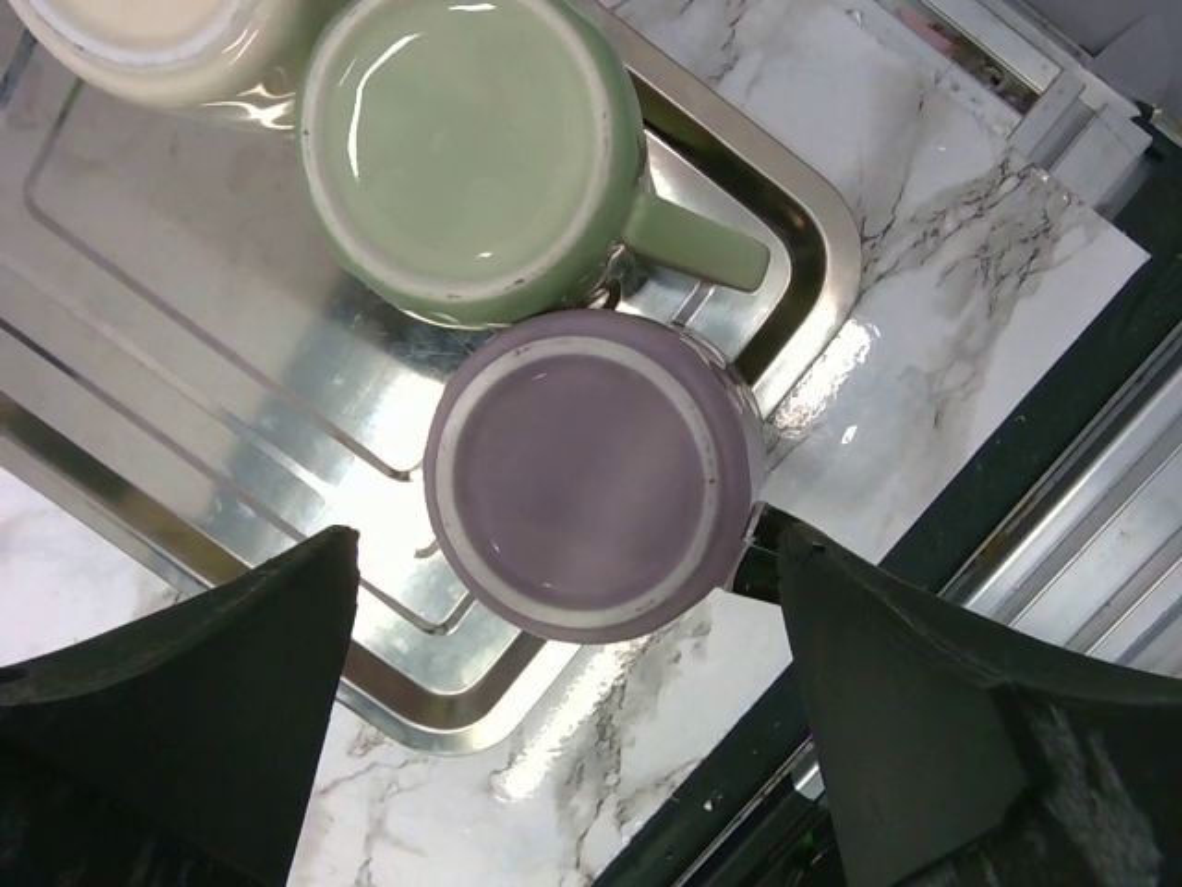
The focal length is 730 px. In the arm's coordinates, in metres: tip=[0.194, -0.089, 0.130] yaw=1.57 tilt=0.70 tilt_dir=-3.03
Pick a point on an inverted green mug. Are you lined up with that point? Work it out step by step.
Inverted green mug: at (471, 157)
Spot straight below the gripper: (580, 510)
Offset right in the picture ≈ -0.023 m
Offset up in the picture ≈ 0.082 m
Picture right, in the arm's axes = (cos(yaw), sin(yaw)) = (cos(1.57), sin(1.57)) = (0.001, 1.000)
Picture up, in the arm's axes = (-sin(yaw), cos(yaw)) = (-1.000, 0.001)
Move = offset right × picture right + offset up × picture up = -0.023 × (0.001, 1.000) + 0.082 × (-1.000, 0.001) = (-0.082, -0.023) m
Goal = tip + move = (0.194, -0.089) + (-0.082, -0.023) = (0.112, -0.112) m
Length of the move = √((-0.082)² + (-0.023)²) = 0.085 m
Lined up (within 0.02 m)? 0.085 ≥ 0.02, so no
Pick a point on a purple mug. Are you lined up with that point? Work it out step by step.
Purple mug: at (591, 473)
Spot straight below the gripper: (580, 510)
Offset right in the picture ≈ 0.003 m
Offset up in the picture ≈ 0.009 m
Picture right, in the arm's axes = (cos(yaw), sin(yaw)) = (cos(1.57), sin(1.57)) = (0.001, 1.000)
Picture up, in the arm's axes = (-sin(yaw), cos(yaw)) = (-1.000, 0.001)
Move = offset right × picture right + offset up × picture up = 0.003 × (0.001, 1.000) + 0.009 × (-1.000, 0.001) = (-0.009, 0.003) m
Goal = tip + move = (0.194, -0.089) + (-0.009, 0.003) = (0.185, -0.086) m
Length of the move = √((-0.009)² + 0.003²) = 0.009 m
Lined up (within 0.02 m)? 0.009 < 0.02, so yes
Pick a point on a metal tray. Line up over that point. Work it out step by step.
Metal tray: at (185, 350)
Spot straight below the gripper: (580, 510)
Offset right in the picture ≈ -0.158 m
Offset up in the picture ≈ 0.037 m
Picture right, in the arm's axes = (cos(yaw), sin(yaw)) = (cos(1.57), sin(1.57)) = (0.001, 1.000)
Picture up, in the arm's axes = (-sin(yaw), cos(yaw)) = (-1.000, 0.001)
Move = offset right × picture right + offset up × picture up = -0.158 × (0.001, 1.000) + 0.037 × (-1.000, 0.001) = (-0.037, -0.158) m
Goal = tip + move = (0.194, -0.089) + (-0.037, -0.158) = (0.157, -0.247) m
Length of the move = √((-0.037)² + (-0.158)²) = 0.162 m
Already lined up (within 0.02 m)? 0.162 ≥ 0.02, so no
